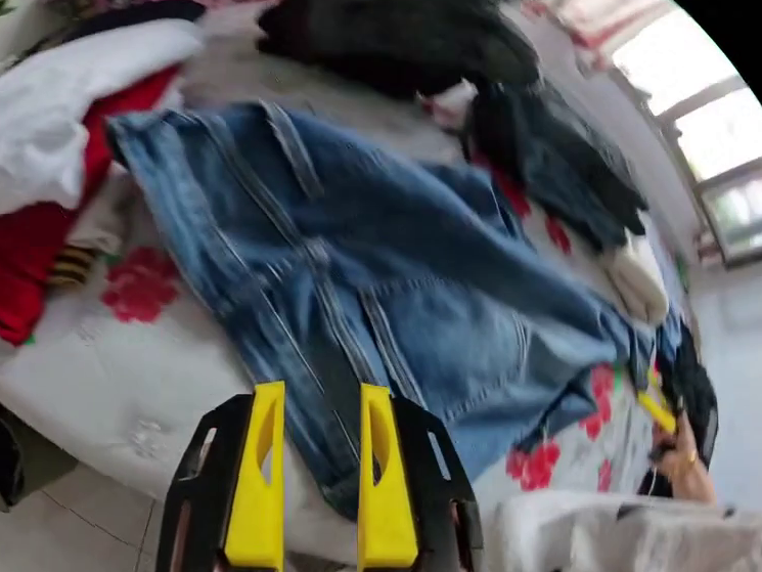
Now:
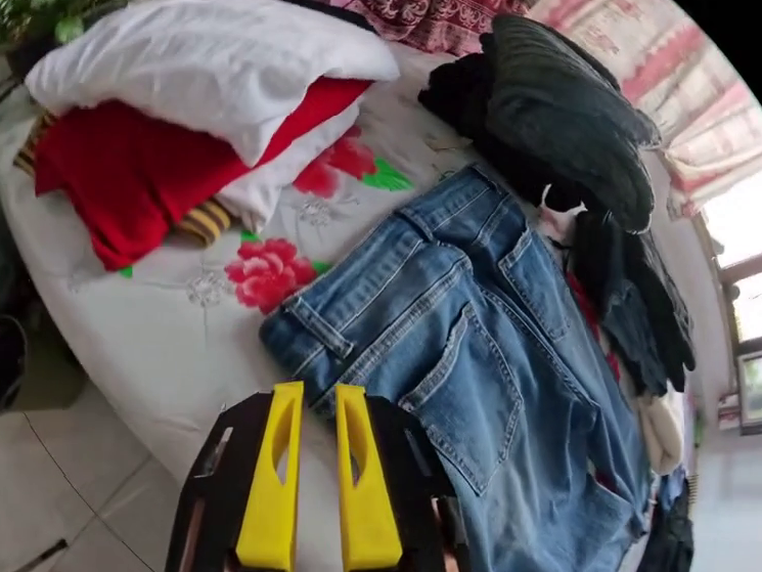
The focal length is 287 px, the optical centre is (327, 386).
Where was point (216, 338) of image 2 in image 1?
[111, 361]
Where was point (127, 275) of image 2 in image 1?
[32, 342]
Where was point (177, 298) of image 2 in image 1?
[72, 341]
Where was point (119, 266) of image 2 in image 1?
[22, 339]
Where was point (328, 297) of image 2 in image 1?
moved
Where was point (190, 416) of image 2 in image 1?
[116, 435]
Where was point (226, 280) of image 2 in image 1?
[104, 308]
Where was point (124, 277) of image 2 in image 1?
[30, 345]
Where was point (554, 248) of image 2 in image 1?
[449, 137]
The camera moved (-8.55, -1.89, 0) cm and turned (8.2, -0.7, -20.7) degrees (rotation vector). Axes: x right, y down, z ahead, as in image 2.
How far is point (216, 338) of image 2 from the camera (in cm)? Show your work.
In image 1: (111, 361)
Lens distortion: too large to triangulate
Depth ≈ 22.4 cm
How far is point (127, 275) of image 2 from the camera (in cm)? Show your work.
In image 1: (32, 342)
Lens distortion: too large to triangulate
Depth ≈ 20.8 cm
